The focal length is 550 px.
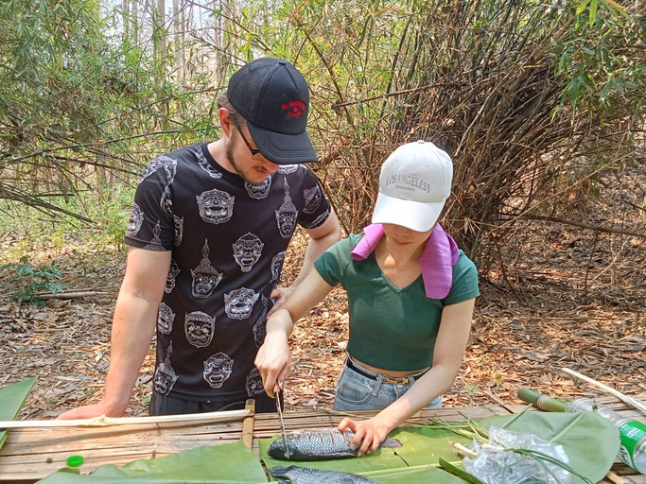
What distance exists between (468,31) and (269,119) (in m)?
2.89

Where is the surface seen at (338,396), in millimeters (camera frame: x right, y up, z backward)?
(50, -512, -1810)

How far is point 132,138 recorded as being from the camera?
178 inches

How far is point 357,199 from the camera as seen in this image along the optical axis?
451cm

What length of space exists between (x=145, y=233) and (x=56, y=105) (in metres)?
3.52

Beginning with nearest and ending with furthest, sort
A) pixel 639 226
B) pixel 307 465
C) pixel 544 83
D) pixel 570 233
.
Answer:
pixel 307 465, pixel 544 83, pixel 639 226, pixel 570 233

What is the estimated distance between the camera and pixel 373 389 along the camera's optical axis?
1678 millimetres

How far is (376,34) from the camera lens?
158 inches

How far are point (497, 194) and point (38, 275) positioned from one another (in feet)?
14.0

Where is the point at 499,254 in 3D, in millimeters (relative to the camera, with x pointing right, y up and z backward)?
(1615, -117, -4989)

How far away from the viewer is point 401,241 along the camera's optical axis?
1.54 m

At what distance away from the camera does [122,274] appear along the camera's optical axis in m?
6.01

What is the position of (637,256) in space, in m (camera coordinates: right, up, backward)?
(3.31, -0.15, -5.76)

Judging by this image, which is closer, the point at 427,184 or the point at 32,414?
the point at 427,184

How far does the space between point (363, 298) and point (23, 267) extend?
187 inches

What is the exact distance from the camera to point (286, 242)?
1.82 meters

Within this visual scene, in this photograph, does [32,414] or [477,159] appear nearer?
[32,414]

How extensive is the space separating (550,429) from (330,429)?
0.63 metres

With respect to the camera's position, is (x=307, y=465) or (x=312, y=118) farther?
(x=312, y=118)

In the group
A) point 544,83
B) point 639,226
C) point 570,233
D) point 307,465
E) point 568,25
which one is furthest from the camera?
point 570,233

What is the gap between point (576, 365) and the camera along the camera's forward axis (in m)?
3.93

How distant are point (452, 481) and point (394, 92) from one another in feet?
10.2

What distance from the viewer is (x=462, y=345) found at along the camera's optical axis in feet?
4.94
